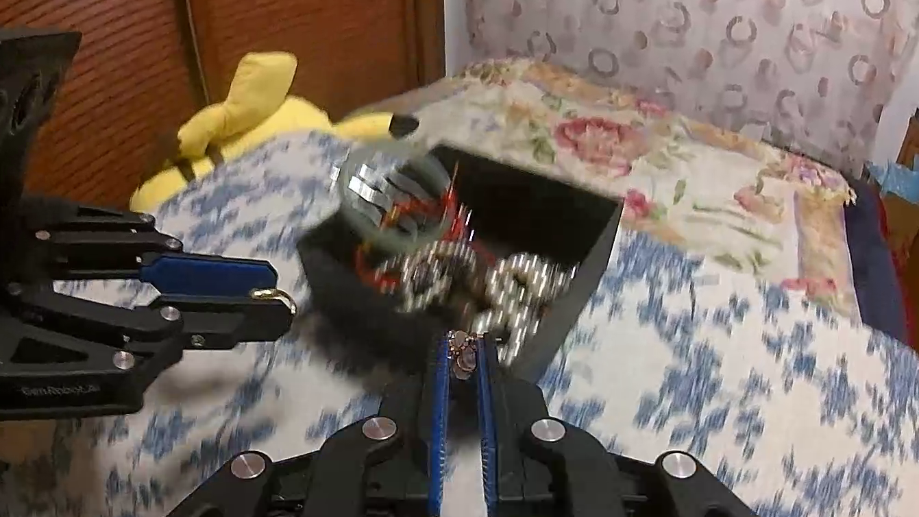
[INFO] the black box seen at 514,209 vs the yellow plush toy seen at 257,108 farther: yellow plush toy
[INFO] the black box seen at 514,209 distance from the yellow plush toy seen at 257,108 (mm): 549
